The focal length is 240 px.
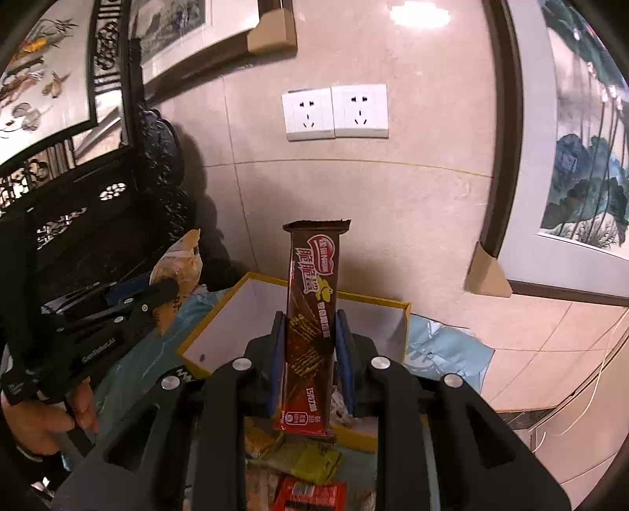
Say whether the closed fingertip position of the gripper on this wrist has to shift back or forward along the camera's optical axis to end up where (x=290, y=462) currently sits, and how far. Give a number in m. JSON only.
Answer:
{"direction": "forward", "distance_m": 0.112}

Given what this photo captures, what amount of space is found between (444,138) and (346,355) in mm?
349

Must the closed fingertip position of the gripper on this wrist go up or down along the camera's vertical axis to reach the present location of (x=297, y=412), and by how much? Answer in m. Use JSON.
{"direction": "down", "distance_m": 0.042}

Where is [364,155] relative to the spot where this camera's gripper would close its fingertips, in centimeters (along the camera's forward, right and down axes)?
(22.8, 8.3, -19.9)

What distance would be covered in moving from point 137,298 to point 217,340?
0.300 metres

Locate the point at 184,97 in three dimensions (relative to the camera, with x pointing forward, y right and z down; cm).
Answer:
(39.8, -28.5, -35.7)

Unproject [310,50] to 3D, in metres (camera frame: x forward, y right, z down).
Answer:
(0.281, -0.002, -0.328)

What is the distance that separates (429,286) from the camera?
44.0cm

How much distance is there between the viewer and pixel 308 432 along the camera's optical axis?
0.101 metres

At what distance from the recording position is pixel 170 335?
0.492 metres

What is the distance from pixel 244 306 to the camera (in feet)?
1.582

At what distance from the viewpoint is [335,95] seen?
0.313m

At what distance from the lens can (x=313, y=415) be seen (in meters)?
0.104

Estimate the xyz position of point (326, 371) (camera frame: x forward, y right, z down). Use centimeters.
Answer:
(10.9, 0.7, 5.6)

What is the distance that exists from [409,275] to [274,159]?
337 millimetres

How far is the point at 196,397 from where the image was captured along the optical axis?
0.065 metres

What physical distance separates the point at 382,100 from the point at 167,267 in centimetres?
34.7

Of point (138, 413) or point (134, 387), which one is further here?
point (134, 387)

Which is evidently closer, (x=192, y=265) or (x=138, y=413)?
(x=138, y=413)

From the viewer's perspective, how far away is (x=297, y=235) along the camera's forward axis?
0.125 meters

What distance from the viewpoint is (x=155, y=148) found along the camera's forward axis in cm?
39.6

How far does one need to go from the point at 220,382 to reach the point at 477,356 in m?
0.479

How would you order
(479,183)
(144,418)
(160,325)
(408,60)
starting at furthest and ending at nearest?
(479,183), (408,60), (160,325), (144,418)

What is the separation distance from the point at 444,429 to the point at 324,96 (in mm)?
406

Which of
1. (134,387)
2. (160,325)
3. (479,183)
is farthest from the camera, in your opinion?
(134,387)

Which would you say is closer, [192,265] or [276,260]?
[192,265]

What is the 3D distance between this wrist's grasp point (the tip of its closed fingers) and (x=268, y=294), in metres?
0.378
